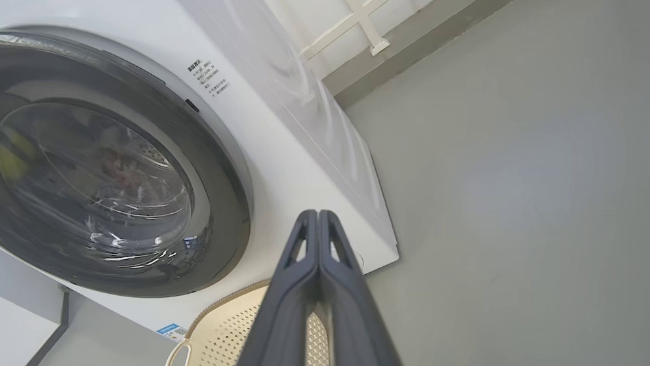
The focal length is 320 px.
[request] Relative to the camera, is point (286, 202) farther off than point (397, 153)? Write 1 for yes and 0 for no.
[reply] 0
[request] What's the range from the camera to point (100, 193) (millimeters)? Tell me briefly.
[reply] About 516 millimetres.
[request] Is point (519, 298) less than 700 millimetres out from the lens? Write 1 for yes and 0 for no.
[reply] 1
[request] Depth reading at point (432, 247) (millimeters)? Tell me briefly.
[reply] 597 millimetres or so.
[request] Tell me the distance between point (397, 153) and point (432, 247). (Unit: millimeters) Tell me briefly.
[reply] I'd say 323 millimetres.
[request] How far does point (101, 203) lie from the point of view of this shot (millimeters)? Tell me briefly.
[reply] Roughly 530 millimetres from the viewpoint.
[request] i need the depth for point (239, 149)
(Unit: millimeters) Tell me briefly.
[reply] Maybe 425 millimetres.
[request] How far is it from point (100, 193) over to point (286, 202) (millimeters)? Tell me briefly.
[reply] Estimated: 315 millimetres.
